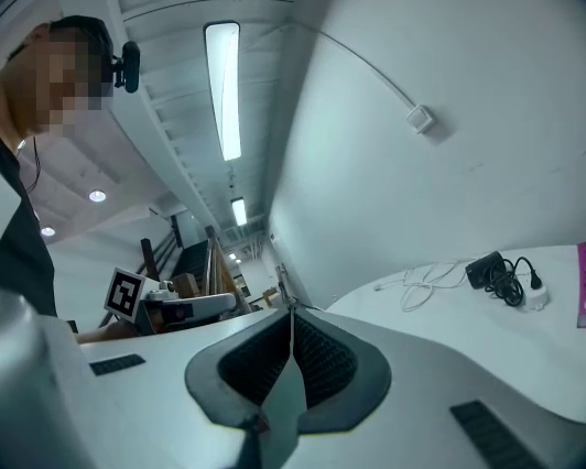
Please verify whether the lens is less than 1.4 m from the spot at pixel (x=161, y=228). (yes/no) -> no
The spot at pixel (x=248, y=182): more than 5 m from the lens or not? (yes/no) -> no
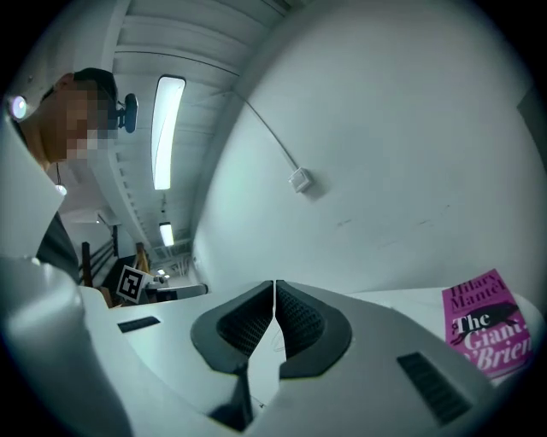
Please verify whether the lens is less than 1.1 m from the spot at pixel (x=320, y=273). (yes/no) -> yes
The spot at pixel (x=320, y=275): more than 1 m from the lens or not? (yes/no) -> no
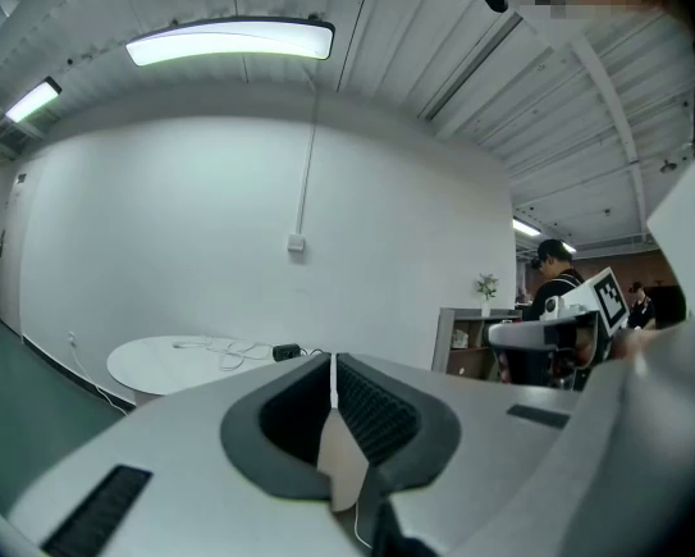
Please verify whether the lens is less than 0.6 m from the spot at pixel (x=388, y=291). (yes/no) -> no
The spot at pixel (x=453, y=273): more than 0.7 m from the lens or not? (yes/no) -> yes
